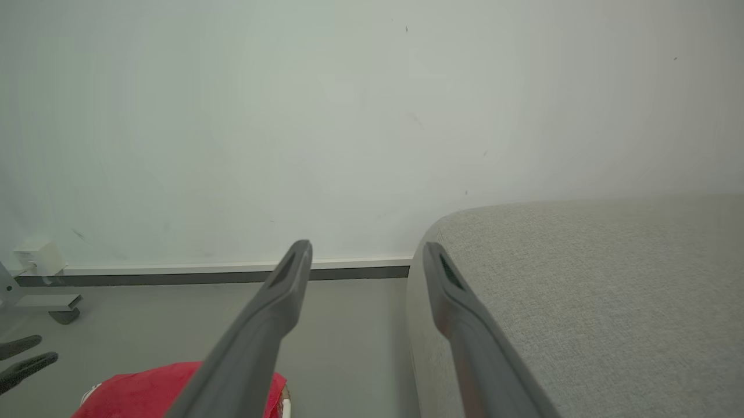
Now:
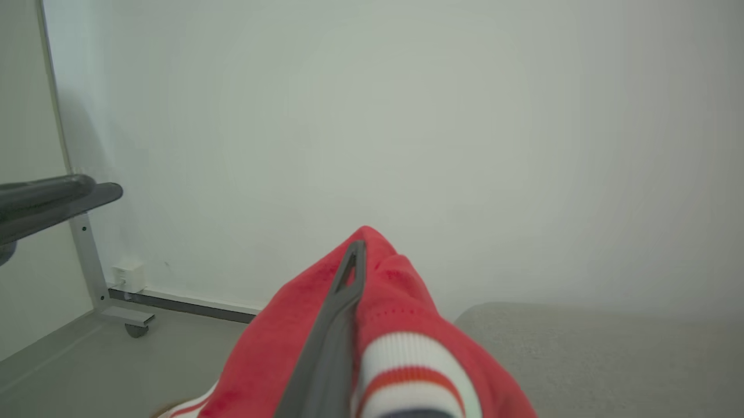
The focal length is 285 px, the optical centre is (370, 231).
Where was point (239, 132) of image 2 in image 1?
[115, 44]
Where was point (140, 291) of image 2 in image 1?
[60, 272]
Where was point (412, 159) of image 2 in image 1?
[350, 53]
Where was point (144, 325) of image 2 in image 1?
[70, 308]
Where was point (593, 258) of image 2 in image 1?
[560, 151]
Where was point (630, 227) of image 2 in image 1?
[598, 111]
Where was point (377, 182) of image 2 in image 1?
[311, 90]
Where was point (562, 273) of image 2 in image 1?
[528, 173]
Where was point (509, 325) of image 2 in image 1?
[485, 230]
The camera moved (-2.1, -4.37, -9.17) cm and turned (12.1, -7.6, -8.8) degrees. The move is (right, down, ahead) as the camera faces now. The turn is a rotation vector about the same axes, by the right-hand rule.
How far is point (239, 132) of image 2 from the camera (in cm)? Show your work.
Match in image 1: (115, 44)
Lens distortion: too large to triangulate
Depth ~ 74.6 cm
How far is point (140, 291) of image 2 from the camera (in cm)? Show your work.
Match in image 1: (60, 272)
Lens distortion: too large to triangulate
Depth ~ 96.7 cm
